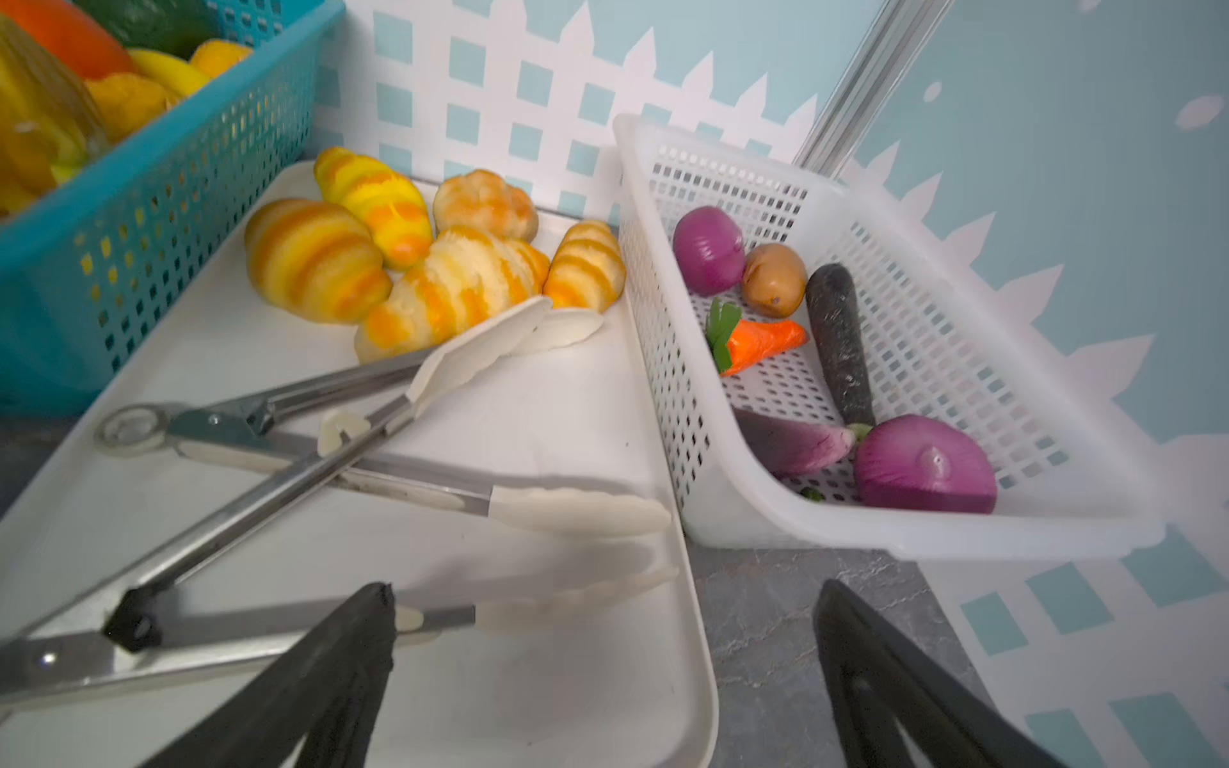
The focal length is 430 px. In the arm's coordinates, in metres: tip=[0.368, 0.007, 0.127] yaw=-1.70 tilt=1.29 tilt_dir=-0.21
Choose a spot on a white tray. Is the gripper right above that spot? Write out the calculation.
White tray: pixel (595, 689)
Going straight down, the gripper lands at: (517, 716)
Error right in the image ≈ 0.032 m
Error up in the image ≈ 0.009 m
Image right, in the arm's axes = (cos(yaw), sin(yaw)) = (cos(-1.70), sin(-1.70)) = (-0.129, -0.992)
Image up, in the arm's axes = (-sin(yaw), cos(yaw)) = (0.992, -0.129)
Move = error right × image right + error up × image up = 0.032 × (-0.129, -0.992) + 0.009 × (0.992, -0.129) = (0.005, -0.033) m
Target = tip + move = (0.368, 0.007) + (0.005, -0.033) = (0.373, -0.026) m
Length of the move = √(0.005² + (-0.033)²) = 0.033 m
Lined up (within 0.02 m)? 0.033 ≥ 0.02, so no
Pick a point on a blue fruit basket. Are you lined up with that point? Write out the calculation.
Blue fruit basket: pixel (112, 244)
Going straight down, the gripper lands at: (517, 716)
Error right in the image ≈ -0.186 m
Error up in the image ≈ 0.118 m
Image right, in the arm's axes = (cos(yaw), sin(yaw)) = (cos(-1.70), sin(-1.70)) = (-0.129, -0.992)
Image up, in the arm's axes = (-sin(yaw), cos(yaw)) = (0.992, -0.129)
Move = error right × image right + error up × image up = -0.186 × (-0.129, -0.992) + 0.118 × (0.992, -0.129) = (0.141, 0.169) m
Target = tip + move = (0.368, 0.007) + (0.141, 0.169) = (0.509, 0.176) m
Length of the move = √(0.141² + 0.169²) = 0.220 m
Lined up (within 0.02 m)? 0.220 ≥ 0.02, so no
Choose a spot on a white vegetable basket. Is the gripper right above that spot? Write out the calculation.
White vegetable basket: pixel (949, 366)
Going straight down, the gripper lands at: (517, 716)
Error right in the image ≈ 0.282 m
Error up in the image ≈ 0.195 m
Image right, in the arm's axes = (cos(yaw), sin(yaw)) = (cos(-1.70), sin(-1.70)) = (-0.129, -0.992)
Image up, in the arm's axes = (-sin(yaw), cos(yaw)) = (0.992, -0.129)
Move = error right × image right + error up × image up = 0.282 × (-0.129, -0.992) + 0.195 × (0.992, -0.129) = (0.157, -0.305) m
Target = tip + move = (0.368, 0.007) + (0.157, -0.305) = (0.525, -0.298) m
Length of the move = √(0.157² + (-0.305)²) = 0.343 m
Lined up (within 0.02 m)? 0.343 ≥ 0.02, so no
